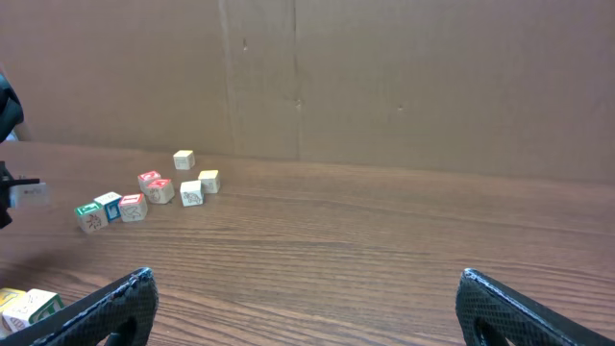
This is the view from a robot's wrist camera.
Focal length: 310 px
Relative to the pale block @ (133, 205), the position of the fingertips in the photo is lower.
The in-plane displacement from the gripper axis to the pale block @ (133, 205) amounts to 10 in to the left and 6 in down.
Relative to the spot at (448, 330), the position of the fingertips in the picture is higher.
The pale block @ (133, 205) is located 17 in from the end effector's fingertips.
